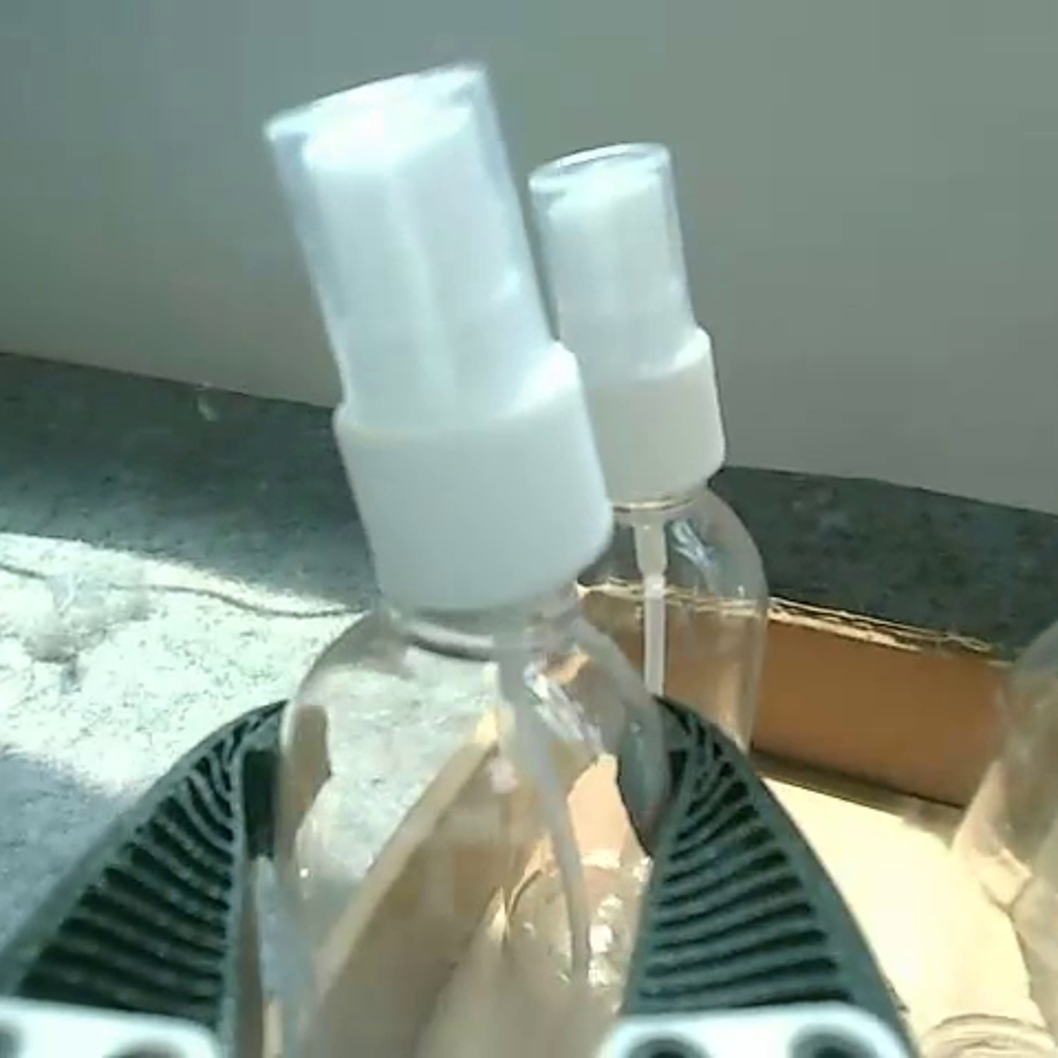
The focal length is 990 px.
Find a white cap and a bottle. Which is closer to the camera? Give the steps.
White cap: pixel (609, 219), depth ~ 11.6 cm
Bottle: pixel (677, 589), depth ~ 14.2 cm
Depths: 11.6 < 14.2
Closer: white cap
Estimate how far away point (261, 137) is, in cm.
37.5
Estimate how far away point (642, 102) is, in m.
0.312
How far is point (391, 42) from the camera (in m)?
0.336
